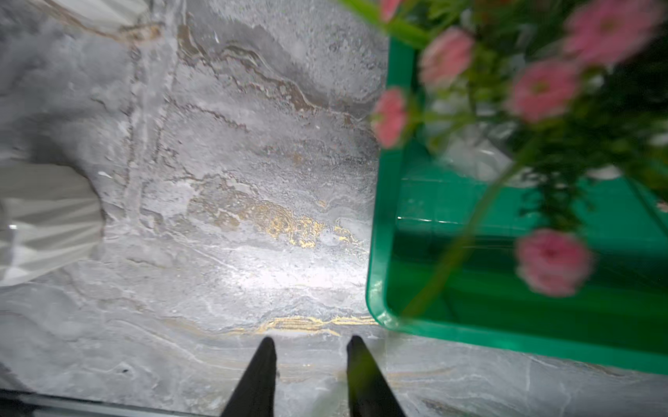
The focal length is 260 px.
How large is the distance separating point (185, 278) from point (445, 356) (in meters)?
0.236

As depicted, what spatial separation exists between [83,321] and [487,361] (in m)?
0.390

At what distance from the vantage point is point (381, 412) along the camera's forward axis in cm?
6.4

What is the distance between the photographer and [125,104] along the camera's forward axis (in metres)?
0.215

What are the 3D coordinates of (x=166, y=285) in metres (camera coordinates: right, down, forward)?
(-0.162, 0.069, 0.242)

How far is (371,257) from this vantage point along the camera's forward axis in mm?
154

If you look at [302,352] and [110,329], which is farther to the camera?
[110,329]

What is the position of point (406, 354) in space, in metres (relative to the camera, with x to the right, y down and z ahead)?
(0.059, 0.113, 0.226)

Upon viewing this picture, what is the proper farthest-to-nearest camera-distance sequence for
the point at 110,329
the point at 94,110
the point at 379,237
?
the point at 110,329 > the point at 94,110 > the point at 379,237

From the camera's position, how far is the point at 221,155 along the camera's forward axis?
0.214 m

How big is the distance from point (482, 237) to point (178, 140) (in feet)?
0.832

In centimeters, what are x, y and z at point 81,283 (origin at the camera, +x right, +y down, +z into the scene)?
(-26.3, 7.3, 25.4)

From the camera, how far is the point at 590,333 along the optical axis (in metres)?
0.163

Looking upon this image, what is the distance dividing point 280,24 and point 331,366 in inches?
10.49

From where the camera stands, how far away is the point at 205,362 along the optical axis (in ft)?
0.827

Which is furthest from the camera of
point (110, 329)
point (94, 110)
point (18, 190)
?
point (110, 329)

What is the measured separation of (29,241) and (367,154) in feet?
0.878

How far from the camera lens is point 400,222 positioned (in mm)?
207

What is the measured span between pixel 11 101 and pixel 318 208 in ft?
1.025

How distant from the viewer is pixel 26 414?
0.956 feet

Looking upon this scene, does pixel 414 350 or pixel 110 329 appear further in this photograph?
pixel 110 329

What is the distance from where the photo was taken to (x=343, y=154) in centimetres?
20.4

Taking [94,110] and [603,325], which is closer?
[603,325]
